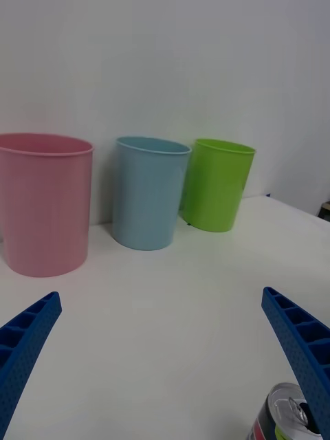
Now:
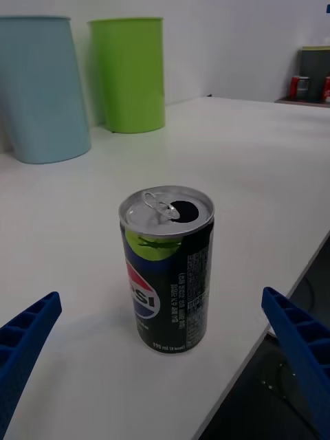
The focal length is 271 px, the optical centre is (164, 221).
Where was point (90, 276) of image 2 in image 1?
[194, 399]
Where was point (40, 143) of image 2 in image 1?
[139, 234]
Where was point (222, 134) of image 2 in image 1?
[285, 253]
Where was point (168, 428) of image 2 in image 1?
out of view
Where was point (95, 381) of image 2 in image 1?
out of view
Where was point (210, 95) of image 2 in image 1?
[269, 195]
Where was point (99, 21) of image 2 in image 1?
[206, 146]
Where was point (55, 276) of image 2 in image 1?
[166, 390]
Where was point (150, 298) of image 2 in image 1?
out of view
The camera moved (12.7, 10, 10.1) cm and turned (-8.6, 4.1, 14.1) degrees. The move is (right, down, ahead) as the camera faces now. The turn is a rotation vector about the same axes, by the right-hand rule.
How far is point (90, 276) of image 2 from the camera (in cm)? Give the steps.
Same point in image 1: (194, 399)
Lens distortion: small
Corrected for the turn = (194, 399) rotated by (8.6, -4.1, -14.1) degrees = (207, 336)
Disparity in x = 207 - 90 = 117 px
Pixels from centre = 207 - 164 = 43 px
Depth = (focal length * move right - pixels from centre * move ahead) / disparity = (271 * 12.7 - 43 * 10.1) / 117 = (3441.7 - 434.3) / 117 = 3007.4 / 117 = 25.7 cm
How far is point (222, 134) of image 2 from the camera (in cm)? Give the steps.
Same point in image 1: (285, 253)
Lens distortion: small
Corrected for the turn = (285, 253) rotated by (8.6, -4.1, -14.1) degrees = (262, 185)
Disparity in y = 185 - 134 = 51 px
Pixels from centre = 185 - 221 = -36 px
Depth = (focal length * move down - pixels from centre * move ahead) / disparity = (271 * 10 - (-36) * 10.1) / 51 = (2710 - (-363.6)) / 51 = 3073.6 / 51 = 60.3 cm
